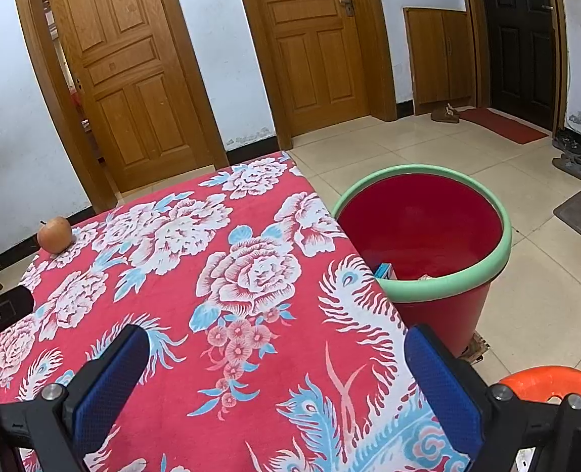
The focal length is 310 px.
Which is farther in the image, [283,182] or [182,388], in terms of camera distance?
[283,182]

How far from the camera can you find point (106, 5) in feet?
4.415

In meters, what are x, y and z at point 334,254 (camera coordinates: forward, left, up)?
(0.316, -0.046, -0.019)

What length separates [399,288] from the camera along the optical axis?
280 mm

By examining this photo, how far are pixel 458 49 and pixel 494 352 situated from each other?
2.442 m

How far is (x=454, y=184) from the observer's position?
16.02 inches

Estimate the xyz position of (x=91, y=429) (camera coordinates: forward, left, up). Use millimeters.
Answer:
(59, 53, -53)

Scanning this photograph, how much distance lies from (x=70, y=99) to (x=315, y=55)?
1753 mm

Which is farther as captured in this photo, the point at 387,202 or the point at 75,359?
the point at 387,202

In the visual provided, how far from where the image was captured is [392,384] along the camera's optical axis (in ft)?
0.631

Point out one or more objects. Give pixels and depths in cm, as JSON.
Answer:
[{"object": "red bucket", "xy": [426, 236], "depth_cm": 49.0}]

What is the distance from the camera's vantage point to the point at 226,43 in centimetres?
157.1

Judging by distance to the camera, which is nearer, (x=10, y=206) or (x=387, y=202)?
(x=387, y=202)

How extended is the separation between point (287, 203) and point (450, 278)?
9.15 inches

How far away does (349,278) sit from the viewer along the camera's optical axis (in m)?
0.285

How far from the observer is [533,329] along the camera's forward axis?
0.677m

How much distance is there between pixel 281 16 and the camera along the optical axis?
5.756 ft

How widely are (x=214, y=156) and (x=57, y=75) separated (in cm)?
124.1
